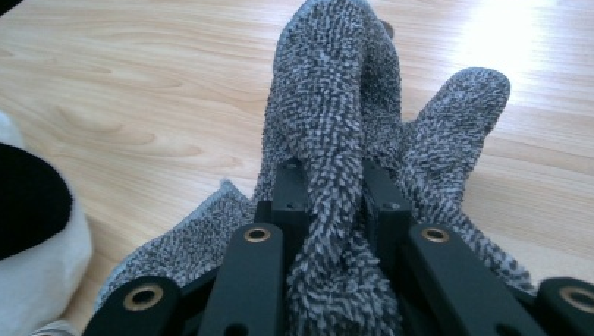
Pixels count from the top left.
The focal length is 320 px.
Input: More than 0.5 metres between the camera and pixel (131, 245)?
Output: No
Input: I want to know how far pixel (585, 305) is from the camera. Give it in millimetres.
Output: 55
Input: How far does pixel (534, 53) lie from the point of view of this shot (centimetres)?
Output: 24.1
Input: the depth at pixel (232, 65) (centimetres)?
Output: 30.5
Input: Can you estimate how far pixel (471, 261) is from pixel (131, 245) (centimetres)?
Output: 21.7
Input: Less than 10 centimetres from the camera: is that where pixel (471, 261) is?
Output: Yes
